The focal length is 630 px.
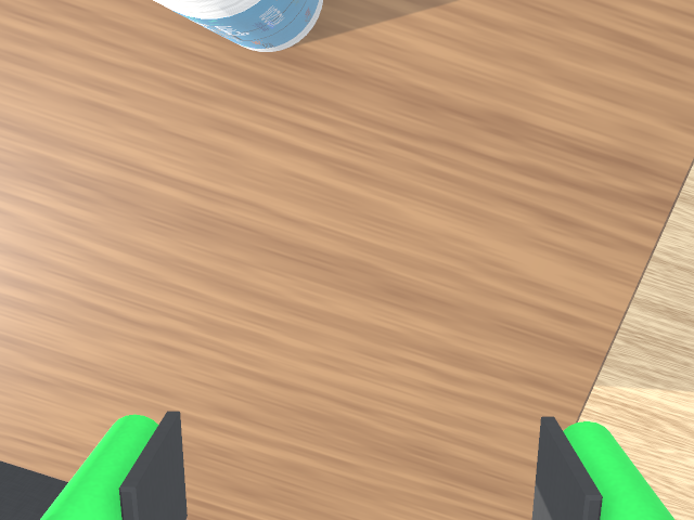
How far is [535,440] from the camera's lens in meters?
0.318

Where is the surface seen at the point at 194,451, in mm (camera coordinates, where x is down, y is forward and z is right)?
(101, 330, -80)

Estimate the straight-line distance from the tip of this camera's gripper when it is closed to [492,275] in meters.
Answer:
0.200

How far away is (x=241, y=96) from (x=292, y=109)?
0.95 inches

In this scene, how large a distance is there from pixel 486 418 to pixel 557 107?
0.507 feet

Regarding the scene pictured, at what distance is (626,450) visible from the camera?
1326 mm

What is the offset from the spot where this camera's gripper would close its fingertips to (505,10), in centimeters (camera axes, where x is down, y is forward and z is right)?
(-14.7, 16.0, 6.7)

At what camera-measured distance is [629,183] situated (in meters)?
0.288

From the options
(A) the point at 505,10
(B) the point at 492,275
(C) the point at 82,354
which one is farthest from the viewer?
(C) the point at 82,354

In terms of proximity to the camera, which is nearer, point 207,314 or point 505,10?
point 505,10

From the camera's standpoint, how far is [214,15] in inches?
7.26

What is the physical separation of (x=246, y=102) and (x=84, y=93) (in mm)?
76

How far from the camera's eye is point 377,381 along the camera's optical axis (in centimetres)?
31.6

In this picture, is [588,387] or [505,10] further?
[588,387]

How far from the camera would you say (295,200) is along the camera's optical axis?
0.977 ft

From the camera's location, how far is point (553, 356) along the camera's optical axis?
308mm

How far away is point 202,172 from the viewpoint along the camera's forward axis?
0.297 metres

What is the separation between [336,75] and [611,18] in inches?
4.80

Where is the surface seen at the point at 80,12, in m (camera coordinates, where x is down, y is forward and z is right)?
(-0.112, 0.284, -0.121)

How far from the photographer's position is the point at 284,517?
33.6 centimetres

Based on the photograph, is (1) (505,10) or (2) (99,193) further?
(2) (99,193)

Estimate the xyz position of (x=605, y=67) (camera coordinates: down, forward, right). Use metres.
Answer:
(-0.085, 0.277, 0.114)

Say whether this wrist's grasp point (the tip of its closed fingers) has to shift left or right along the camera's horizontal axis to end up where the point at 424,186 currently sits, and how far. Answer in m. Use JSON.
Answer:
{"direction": "right", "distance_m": 0.034}

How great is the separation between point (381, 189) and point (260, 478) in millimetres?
165

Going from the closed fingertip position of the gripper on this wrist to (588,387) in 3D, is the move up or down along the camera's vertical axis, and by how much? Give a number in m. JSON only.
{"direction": "down", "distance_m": 0.025}

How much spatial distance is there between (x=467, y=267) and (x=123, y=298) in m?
0.171

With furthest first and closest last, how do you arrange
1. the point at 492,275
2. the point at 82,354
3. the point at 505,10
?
1. the point at 82,354
2. the point at 492,275
3. the point at 505,10
